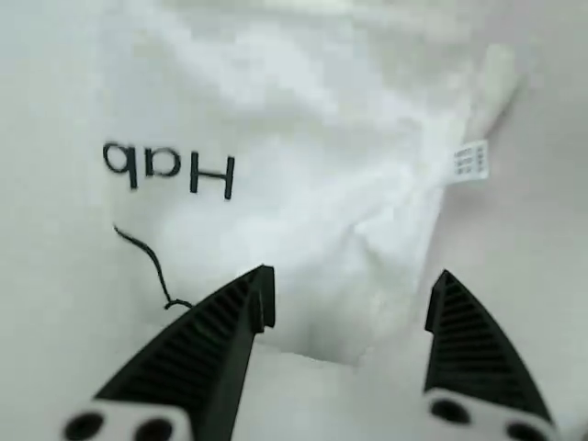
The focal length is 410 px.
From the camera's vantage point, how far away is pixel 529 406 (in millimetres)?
76

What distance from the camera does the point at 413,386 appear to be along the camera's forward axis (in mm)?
219

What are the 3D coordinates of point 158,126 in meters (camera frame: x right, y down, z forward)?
(-0.062, -0.043, 0.190)

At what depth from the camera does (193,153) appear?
19.3 centimetres

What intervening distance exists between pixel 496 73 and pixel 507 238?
0.071m

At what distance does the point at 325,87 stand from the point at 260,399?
0.170 metres

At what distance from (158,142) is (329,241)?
0.092 meters

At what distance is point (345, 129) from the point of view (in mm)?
180

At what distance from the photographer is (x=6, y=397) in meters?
0.259

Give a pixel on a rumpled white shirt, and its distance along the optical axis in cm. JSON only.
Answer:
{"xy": [304, 119], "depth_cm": 18.1}

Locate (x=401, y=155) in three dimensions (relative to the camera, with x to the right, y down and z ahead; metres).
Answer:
(0.047, -0.028, 0.181)

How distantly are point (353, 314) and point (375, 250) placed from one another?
0.122 feet

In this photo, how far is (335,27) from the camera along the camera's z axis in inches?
6.58

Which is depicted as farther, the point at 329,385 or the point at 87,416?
the point at 329,385

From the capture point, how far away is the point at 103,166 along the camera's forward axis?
0.658ft

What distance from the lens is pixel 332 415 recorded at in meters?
0.232

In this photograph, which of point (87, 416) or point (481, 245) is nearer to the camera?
point (87, 416)

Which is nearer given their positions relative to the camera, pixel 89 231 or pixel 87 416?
pixel 87 416
